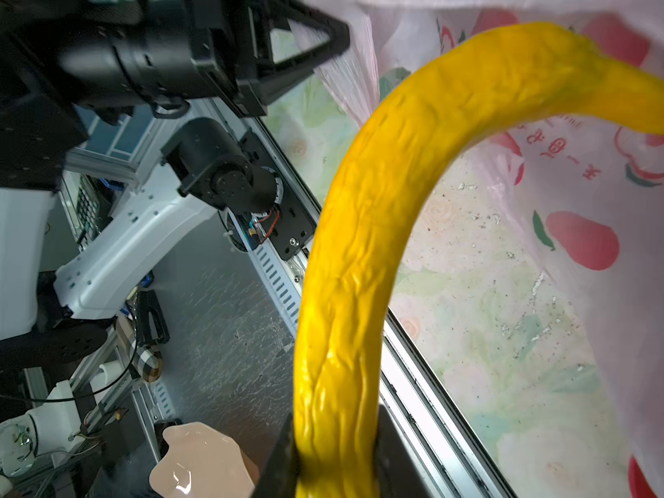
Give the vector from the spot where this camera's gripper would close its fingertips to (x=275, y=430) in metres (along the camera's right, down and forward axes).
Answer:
(-0.086, 0.206, 0.329)

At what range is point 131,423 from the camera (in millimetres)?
607

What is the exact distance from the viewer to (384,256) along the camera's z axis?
71 mm

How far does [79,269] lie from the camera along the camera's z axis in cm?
30.6

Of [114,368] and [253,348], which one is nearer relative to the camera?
[253,348]

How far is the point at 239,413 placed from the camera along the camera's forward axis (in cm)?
45.6

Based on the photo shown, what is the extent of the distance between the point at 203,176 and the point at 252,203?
3.49 inches

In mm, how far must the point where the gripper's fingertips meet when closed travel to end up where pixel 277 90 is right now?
189

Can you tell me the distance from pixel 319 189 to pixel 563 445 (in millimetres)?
377

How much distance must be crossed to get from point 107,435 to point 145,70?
819 millimetres

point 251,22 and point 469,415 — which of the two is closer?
point 251,22

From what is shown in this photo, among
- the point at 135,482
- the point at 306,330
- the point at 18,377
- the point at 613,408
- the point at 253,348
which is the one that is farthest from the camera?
the point at 135,482

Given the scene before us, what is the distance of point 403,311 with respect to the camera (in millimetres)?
340

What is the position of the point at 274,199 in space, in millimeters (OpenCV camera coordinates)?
(-79, -63, 390)

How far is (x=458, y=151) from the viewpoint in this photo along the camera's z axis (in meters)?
0.07

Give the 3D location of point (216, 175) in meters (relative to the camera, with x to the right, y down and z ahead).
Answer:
(-0.119, -0.070, 0.292)

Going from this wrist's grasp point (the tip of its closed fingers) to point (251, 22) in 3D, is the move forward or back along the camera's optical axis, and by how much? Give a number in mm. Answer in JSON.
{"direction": "forward", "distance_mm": 83}

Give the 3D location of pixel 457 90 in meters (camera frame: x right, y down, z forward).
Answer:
(0.032, -0.037, 0.072)

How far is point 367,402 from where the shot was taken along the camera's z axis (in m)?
0.07

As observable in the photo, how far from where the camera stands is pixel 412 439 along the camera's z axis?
330 millimetres

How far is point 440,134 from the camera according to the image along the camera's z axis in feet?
0.23

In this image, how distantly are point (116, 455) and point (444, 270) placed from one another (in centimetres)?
82.0

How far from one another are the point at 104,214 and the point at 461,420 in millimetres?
763

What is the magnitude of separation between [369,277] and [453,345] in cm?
29.0

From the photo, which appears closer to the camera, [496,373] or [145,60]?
[145,60]

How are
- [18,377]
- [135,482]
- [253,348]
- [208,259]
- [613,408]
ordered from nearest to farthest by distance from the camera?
[613,408], [18,377], [253,348], [208,259], [135,482]

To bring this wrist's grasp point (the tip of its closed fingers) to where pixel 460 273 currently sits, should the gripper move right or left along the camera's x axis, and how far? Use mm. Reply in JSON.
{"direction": "right", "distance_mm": 144}
